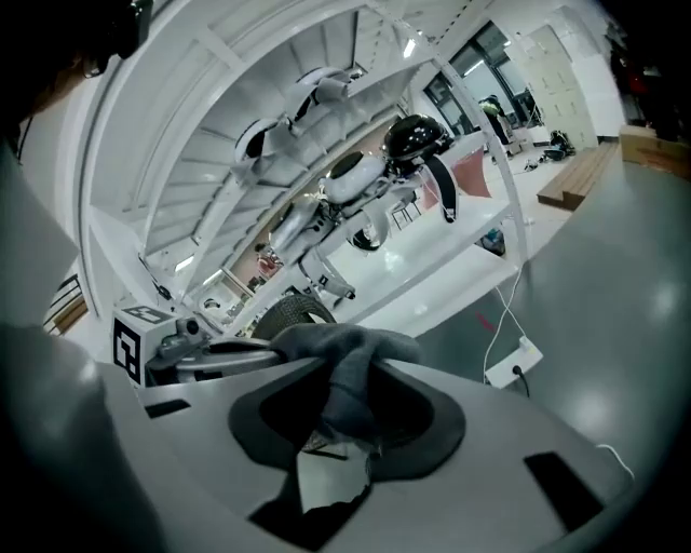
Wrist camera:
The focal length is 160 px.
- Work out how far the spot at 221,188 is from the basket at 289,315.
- Around 1.199 meters.
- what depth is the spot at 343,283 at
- About 0.712 meters.
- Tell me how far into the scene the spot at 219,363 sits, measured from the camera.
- I'd estimate 0.110 meters.
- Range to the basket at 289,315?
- Roughly 0.704 meters from the viewpoint.
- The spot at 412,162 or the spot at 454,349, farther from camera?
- The spot at 454,349 is farther.
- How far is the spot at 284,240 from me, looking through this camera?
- 0.690 meters or so.
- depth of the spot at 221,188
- Somewhere near 1.018 meters.
